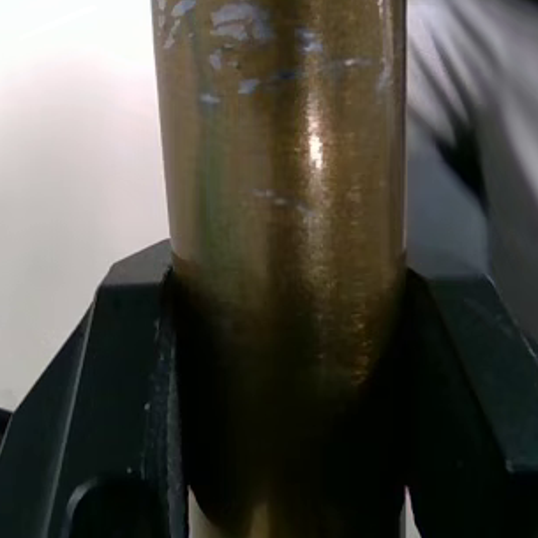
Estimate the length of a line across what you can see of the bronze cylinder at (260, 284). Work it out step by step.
Real size ≈ 2.4 cm
Opposite edges: (175, 284), (401, 284)
Apparent size = 401 − 175 = 226 px
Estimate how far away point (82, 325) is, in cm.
7.5
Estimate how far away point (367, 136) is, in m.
0.069
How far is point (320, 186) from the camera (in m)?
0.068
